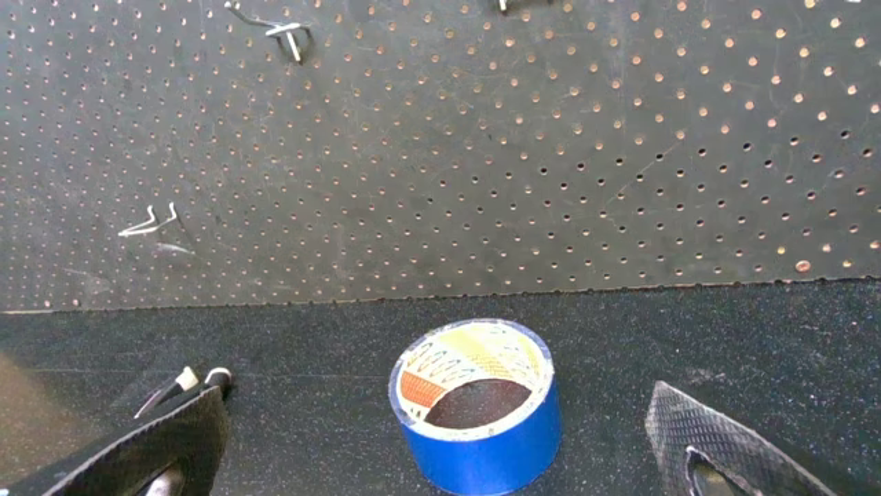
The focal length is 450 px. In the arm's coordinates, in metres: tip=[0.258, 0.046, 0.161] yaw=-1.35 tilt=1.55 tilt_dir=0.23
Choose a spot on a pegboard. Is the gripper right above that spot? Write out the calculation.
Pegboard: at (552, 164)
Where the gripper would land: below the picture
Gap right in the picture ≈ 0.068 m
Gap up in the picture ≈ 0.243 m
Picture right, in the arm's axes = (cos(yaw), sin(yaw)) = (cos(-1.35), sin(-1.35)) = (0.219, -0.976)
Picture up, in the arm's axes = (-sin(yaw), cos(yaw)) = (0.976, 0.219)
Move = gap right · picture right + gap up · picture up = 0.068 · (0.219, -0.976) + 0.243 · (0.976, 0.219) = (0.252, -0.013) m
Goal = tip + move = (0.258, 0.046) + (0.252, -0.013) = (0.510, 0.033) m
Distance to move = √(0.252² + (-0.013)²) = 0.252 m
Lined up (within 0.02 m)? 0.252 ≥ 0.02, so no
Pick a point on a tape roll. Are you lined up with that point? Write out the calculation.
Tape roll: at (474, 405)
Where the gripper would land: below the picture
Gap right in the picture ≈ -0.015 m
Gap up in the picture ≈ 0.131 m
Picture right, in the arm's axes = (cos(yaw), sin(yaw)) = (cos(-1.35), sin(-1.35)) = (0.219, -0.976)
Picture up, in the arm's axes = (-sin(yaw), cos(yaw)) = (0.976, 0.219)
Move = gap right · picture right + gap up · picture up = -0.015 · (0.219, -0.976) + 0.131 · (0.976, 0.219) = (0.125, 0.043) m
Goal = tip + move = (0.258, 0.046) + (0.125, 0.043) = (0.383, 0.089) m
Distance to move = √(0.125² + 0.043²) = 0.132 m
Lined up (within 0.02 m)? 0.132 ≥ 0.02, so no
